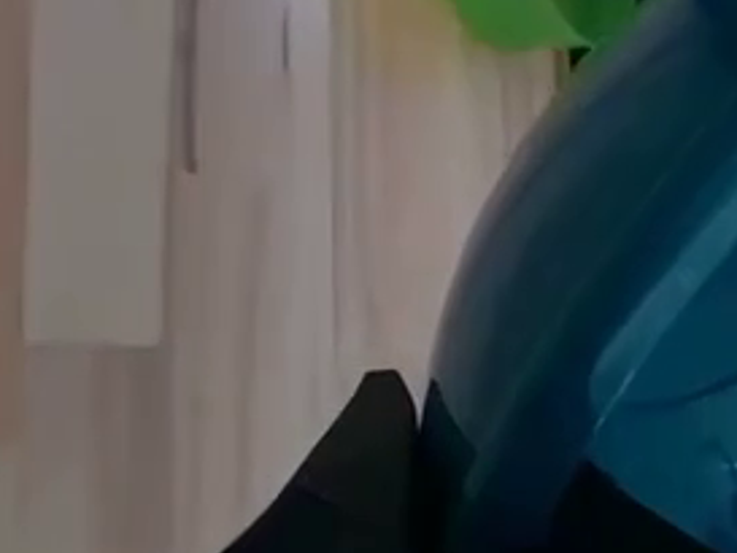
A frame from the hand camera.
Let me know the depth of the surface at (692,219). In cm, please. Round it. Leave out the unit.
7
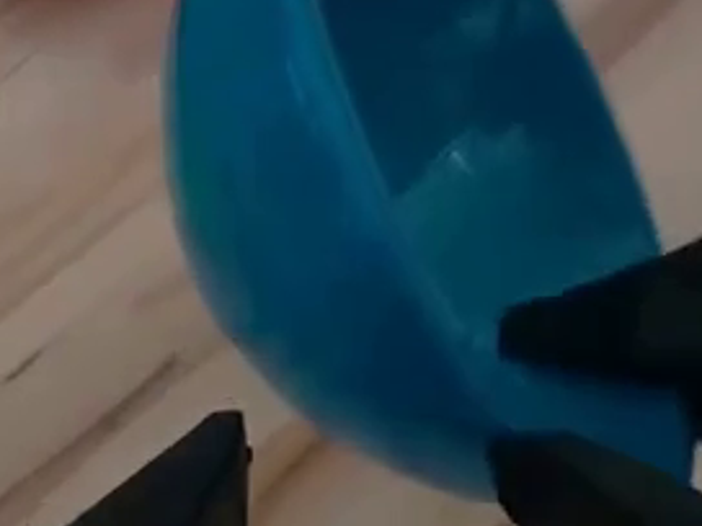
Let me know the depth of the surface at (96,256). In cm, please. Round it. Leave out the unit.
36
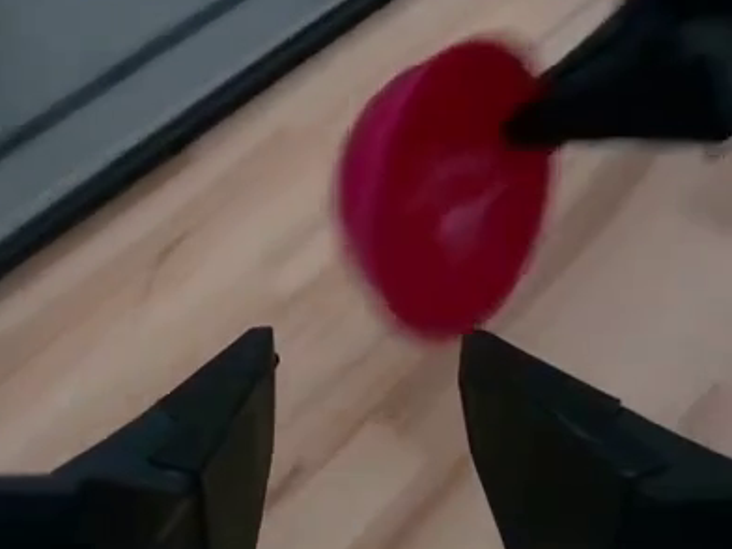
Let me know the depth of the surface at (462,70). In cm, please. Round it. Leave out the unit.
23
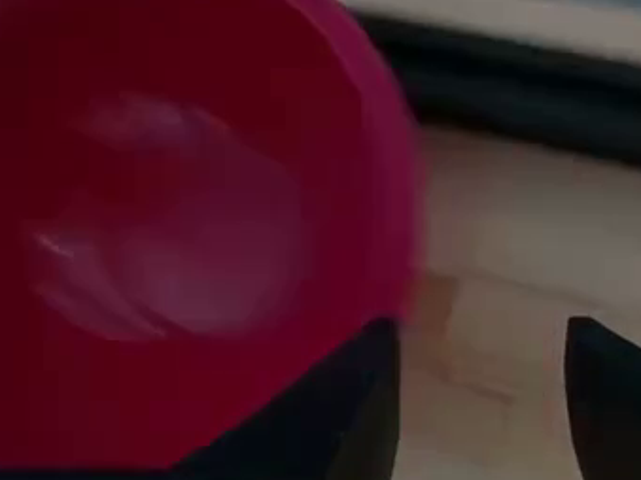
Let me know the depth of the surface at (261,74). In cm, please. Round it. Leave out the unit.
15
